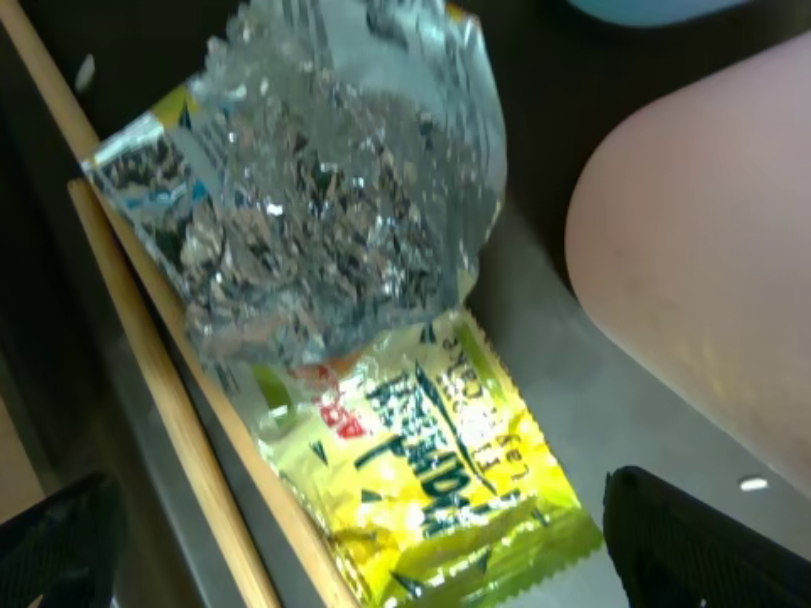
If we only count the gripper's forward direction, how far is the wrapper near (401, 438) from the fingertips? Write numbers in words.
Two centimetres
